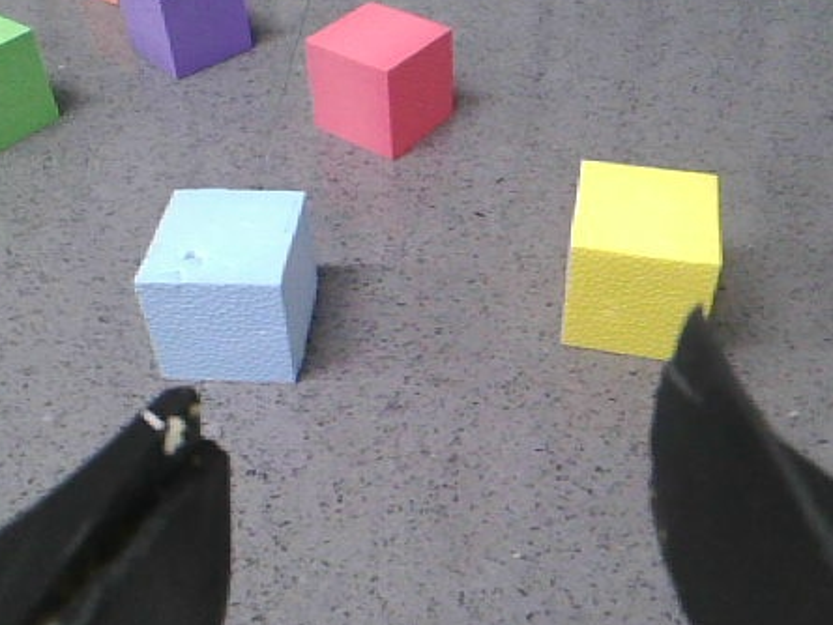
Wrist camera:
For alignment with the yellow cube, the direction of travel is right.
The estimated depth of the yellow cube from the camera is 37.8 centimeters.
